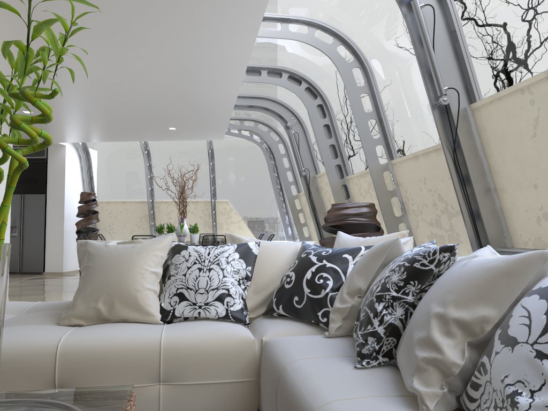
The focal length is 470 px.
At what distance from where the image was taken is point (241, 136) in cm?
1047

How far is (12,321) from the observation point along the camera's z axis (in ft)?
8.61

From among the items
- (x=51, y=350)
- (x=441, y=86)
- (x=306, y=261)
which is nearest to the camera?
(x=51, y=350)

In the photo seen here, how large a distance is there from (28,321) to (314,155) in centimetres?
605

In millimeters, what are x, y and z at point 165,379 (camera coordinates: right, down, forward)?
(-506, 810, 2206)

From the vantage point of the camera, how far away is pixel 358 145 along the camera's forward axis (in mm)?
6083

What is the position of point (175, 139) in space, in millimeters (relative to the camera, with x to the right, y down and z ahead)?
(-2082, -1390, 10060)

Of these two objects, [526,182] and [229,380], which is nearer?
[229,380]

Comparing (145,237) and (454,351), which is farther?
(145,237)

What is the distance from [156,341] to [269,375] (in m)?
0.60

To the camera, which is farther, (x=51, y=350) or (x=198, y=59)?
(x=198, y=59)

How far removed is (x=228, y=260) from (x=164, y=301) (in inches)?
16.4

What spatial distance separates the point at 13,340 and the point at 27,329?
16 cm

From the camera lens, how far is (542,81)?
2850 mm

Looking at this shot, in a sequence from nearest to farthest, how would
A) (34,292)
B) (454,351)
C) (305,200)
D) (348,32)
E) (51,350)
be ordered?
(454,351)
(51,350)
(348,32)
(34,292)
(305,200)

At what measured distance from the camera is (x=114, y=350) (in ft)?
7.16

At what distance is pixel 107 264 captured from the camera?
2.62 meters

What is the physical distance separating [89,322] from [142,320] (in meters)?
0.31

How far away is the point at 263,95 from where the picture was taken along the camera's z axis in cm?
797

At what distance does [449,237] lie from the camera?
14.5 feet

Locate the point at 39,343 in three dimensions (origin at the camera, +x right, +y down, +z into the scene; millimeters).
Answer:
(-1072, 632, 2168)

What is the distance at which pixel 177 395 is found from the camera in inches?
86.8

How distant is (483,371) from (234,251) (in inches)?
70.2
